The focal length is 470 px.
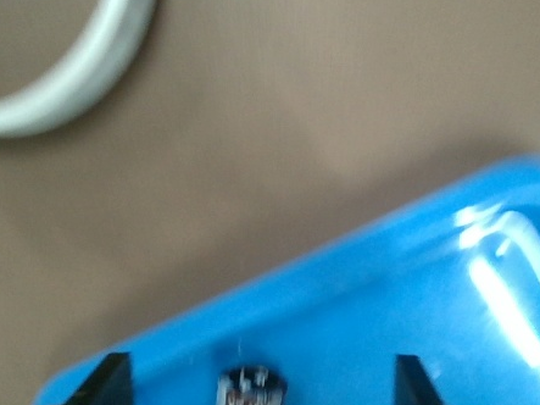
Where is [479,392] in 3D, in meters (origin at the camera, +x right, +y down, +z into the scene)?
(0.092, 0.083, 0.201)

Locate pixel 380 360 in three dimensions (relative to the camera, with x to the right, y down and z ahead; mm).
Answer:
(49, 70, 207)

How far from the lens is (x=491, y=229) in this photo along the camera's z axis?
0.194 metres

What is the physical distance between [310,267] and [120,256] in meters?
0.099

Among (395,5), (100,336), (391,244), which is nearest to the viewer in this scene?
(391,244)

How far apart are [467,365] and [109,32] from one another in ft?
0.678

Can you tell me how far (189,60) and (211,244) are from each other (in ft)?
0.275

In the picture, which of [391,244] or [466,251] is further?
[466,251]

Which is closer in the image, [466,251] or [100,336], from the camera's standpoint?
[466,251]

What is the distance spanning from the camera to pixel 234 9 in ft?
0.683

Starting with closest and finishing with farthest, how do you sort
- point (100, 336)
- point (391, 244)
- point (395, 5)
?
point (391, 244) → point (395, 5) → point (100, 336)

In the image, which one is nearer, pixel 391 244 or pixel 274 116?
pixel 391 244

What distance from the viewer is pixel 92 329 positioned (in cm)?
23.4

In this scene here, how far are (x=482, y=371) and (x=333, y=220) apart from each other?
3.63 inches

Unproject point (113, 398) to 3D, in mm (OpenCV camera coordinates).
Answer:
(-46, 57, 140)

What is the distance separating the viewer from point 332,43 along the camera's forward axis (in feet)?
0.664

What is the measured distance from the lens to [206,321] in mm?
189

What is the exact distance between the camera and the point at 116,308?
231 millimetres

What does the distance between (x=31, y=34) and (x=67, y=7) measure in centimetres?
2.2

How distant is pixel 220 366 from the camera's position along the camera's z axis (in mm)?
221

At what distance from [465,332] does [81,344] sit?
0.181m

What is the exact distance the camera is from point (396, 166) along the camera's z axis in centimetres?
20.2

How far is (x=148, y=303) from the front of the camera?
22.8 cm
